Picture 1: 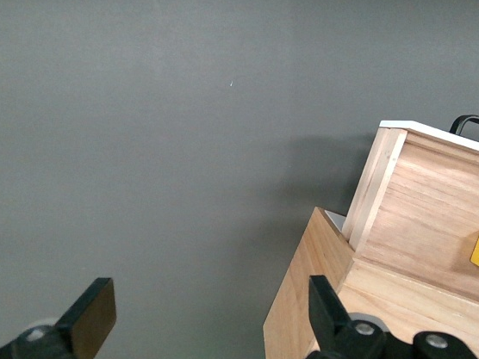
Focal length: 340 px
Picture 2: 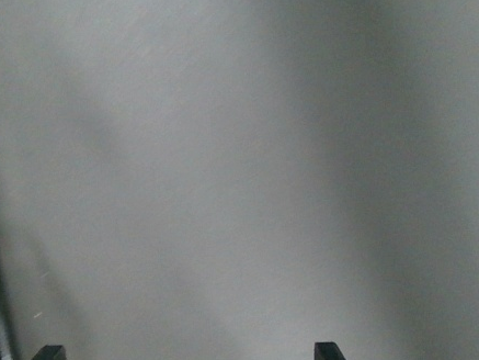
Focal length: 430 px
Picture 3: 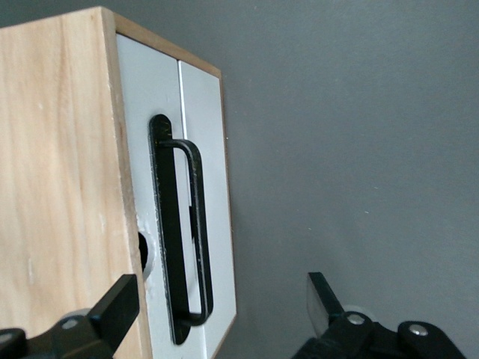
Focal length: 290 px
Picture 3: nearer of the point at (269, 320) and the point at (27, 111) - the point at (27, 111)
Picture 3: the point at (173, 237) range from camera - 25.2 cm
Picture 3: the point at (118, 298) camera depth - 12.8 cm
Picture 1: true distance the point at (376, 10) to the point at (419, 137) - 24.5 cm
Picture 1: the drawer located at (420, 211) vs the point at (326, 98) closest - the drawer located at (420, 211)
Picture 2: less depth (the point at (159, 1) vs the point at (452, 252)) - the point at (159, 1)
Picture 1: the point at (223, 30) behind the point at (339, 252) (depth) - 9.4 cm
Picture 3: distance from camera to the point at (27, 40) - 19.9 cm
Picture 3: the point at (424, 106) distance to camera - 32.0 cm
